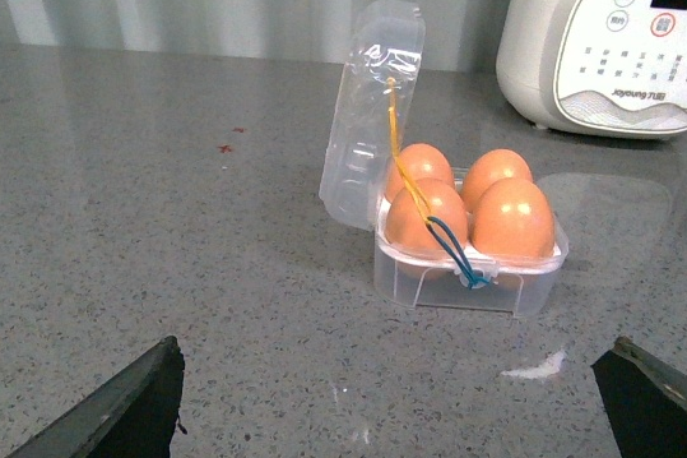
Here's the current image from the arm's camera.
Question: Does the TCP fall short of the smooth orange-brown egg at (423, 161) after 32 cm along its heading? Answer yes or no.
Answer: No

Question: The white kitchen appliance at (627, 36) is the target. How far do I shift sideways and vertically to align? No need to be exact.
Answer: Right by 23 cm and up by 1 cm

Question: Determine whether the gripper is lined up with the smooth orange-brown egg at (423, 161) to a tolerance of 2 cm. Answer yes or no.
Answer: No

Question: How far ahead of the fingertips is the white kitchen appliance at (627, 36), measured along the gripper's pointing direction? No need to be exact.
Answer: 38 cm

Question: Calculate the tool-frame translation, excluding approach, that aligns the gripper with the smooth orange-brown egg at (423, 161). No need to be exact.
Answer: Right by 4 cm and down by 3 cm

